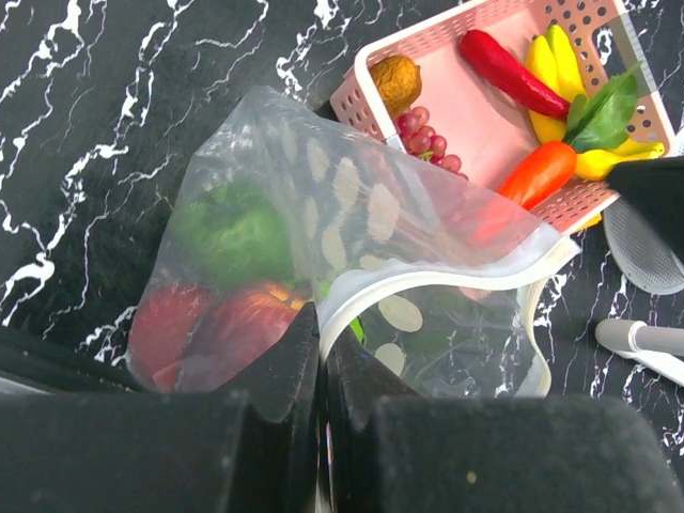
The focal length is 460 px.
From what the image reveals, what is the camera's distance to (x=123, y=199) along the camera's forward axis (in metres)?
0.342

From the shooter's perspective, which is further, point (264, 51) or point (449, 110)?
point (449, 110)

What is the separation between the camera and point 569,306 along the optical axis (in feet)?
1.672

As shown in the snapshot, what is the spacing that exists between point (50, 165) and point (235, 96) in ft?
0.486

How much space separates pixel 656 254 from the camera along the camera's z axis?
0.547 meters

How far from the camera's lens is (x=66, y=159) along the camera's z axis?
0.329m

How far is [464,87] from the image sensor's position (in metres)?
0.461

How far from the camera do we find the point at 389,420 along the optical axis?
0.035m

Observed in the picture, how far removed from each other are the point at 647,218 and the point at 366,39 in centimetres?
29.4

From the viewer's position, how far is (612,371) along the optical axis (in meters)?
0.532

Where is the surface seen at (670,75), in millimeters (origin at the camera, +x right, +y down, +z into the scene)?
(415, -229, 590)

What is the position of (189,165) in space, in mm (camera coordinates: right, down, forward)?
(-118, -71, 355)

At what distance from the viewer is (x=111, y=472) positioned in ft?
0.096

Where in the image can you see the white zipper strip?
(440,280)

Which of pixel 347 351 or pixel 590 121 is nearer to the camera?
pixel 347 351

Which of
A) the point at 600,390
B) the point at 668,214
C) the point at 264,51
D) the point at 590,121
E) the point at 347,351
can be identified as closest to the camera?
the point at 347,351

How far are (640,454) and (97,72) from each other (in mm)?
398

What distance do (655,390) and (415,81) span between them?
47.9cm
